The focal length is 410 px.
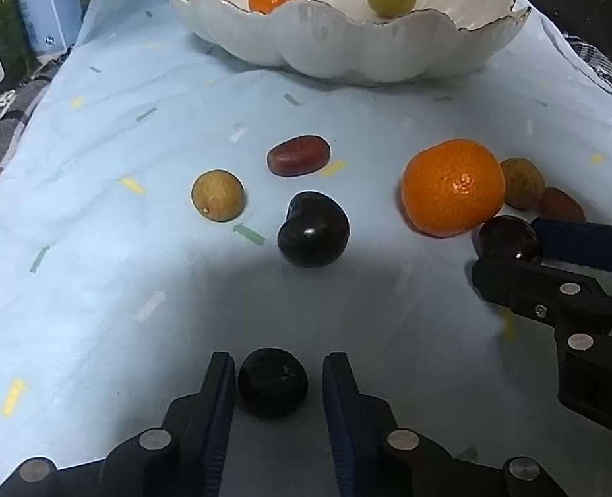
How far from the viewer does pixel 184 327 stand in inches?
5.34

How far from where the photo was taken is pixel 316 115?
0.226 metres

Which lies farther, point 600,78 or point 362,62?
point 600,78

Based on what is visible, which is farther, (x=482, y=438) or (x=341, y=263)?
(x=341, y=263)

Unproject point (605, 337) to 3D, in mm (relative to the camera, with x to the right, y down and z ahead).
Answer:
(74, 21, 78)

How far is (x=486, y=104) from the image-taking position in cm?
25.2

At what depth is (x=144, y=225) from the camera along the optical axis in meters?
0.166

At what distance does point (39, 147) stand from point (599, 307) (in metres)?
0.277

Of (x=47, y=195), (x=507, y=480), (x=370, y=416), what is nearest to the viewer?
(x=507, y=480)

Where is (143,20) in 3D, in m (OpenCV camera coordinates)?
(-0.158, -0.230, 0.335)

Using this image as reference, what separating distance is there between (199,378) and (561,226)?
0.514ft

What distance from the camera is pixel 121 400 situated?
0.115 meters

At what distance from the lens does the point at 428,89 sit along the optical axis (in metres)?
0.257

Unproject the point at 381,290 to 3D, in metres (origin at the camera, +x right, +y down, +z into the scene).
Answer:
(0.029, 0.016, 0.152)

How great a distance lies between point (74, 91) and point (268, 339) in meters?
0.244

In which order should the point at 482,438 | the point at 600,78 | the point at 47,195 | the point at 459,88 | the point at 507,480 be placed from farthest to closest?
the point at 600,78, the point at 459,88, the point at 47,195, the point at 482,438, the point at 507,480

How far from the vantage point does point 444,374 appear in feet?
0.425

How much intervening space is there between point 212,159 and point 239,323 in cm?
9.4

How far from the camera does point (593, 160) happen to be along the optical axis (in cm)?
22.2

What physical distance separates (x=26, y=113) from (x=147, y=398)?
0.764ft

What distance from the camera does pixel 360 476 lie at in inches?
2.76

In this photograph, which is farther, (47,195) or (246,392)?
(47,195)

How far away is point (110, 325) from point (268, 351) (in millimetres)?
60
